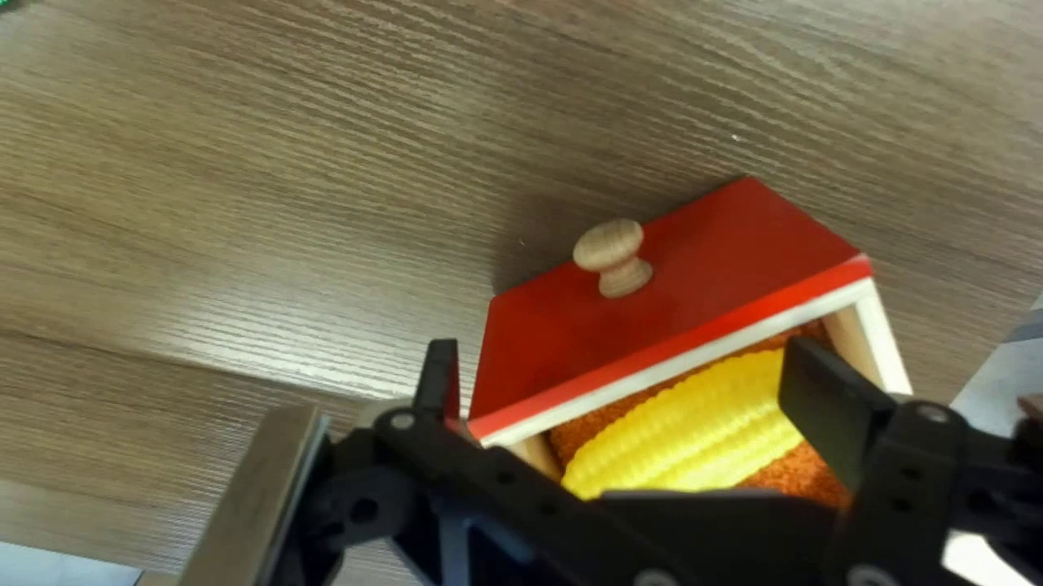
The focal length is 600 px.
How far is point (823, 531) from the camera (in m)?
0.09
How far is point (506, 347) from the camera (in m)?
0.21
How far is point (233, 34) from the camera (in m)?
0.21
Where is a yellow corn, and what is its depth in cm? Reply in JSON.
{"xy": [693, 424], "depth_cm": 18.1}
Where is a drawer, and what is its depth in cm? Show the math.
Location: (677, 293)
Endpoints: (484, 332), (873, 279)
Span in pixels = √((873 - 484)² + (332 - 279)²) = 393 px
True span ≈ 12.8 cm
Distance from the camera = focal length · true span / span in pixels = 600 · 12.8 / 393 = 19.5 cm
